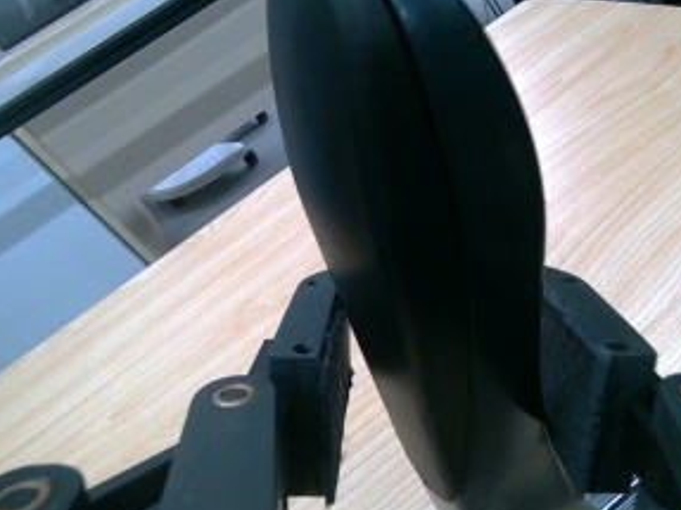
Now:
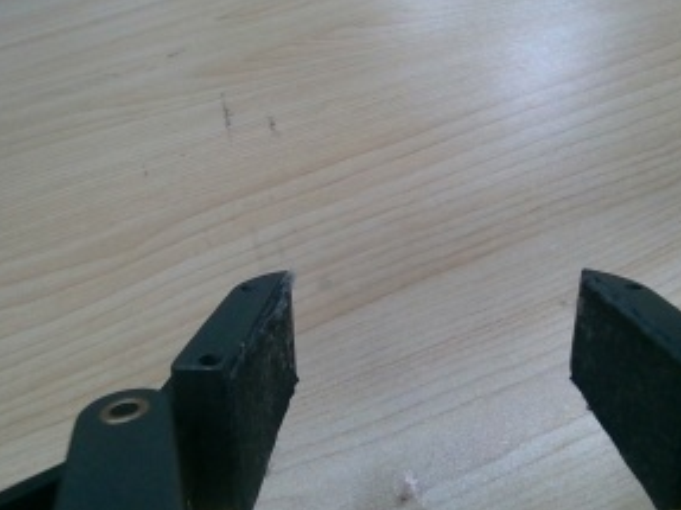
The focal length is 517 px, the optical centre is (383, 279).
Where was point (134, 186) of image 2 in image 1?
out of view
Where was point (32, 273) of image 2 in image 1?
out of view
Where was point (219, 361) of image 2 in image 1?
on the gripper
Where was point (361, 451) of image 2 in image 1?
out of view
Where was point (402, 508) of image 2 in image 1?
out of view
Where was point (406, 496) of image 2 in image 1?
out of view
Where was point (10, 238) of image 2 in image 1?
out of view
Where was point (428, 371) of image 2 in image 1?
out of view
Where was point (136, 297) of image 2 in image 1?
out of view
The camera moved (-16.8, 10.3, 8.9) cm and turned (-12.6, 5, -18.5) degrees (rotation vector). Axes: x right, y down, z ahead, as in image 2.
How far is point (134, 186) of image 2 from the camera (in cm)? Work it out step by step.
In image 1: out of view, so can't triangulate
Estimated depth ≈ 23.8 cm
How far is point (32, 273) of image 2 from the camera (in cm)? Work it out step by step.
In image 1: out of view, so can't triangulate
Estimated depth ≈ 21.5 cm
